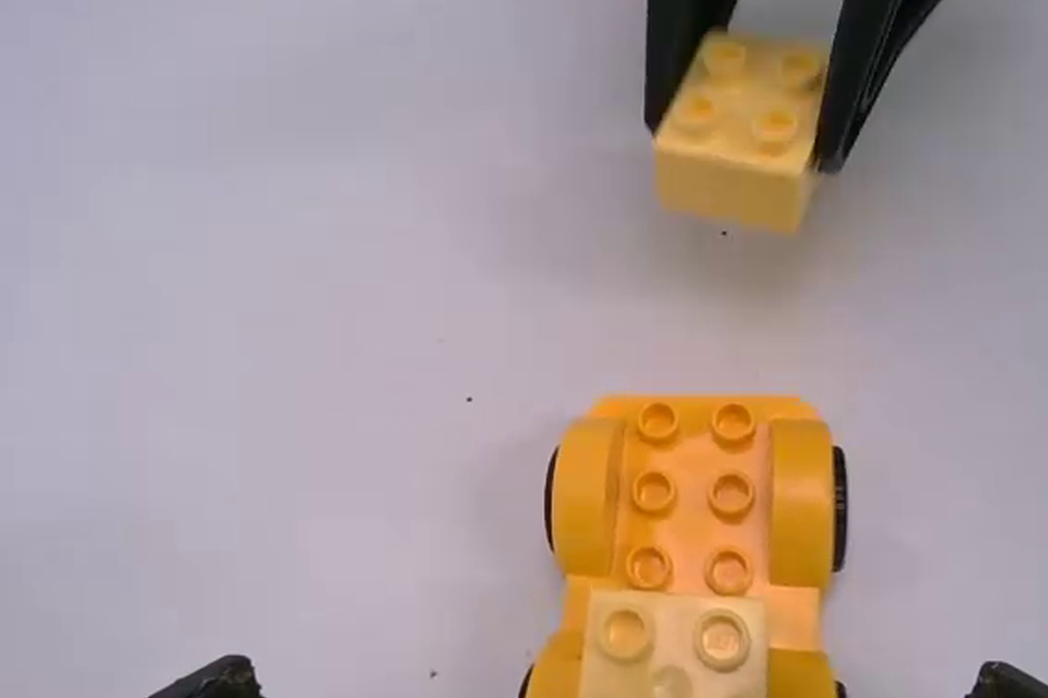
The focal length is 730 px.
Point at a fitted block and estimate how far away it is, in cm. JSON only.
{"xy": [734, 139], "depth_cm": 14.5}
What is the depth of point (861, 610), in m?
0.156
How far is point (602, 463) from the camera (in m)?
0.146
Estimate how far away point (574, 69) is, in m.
0.238
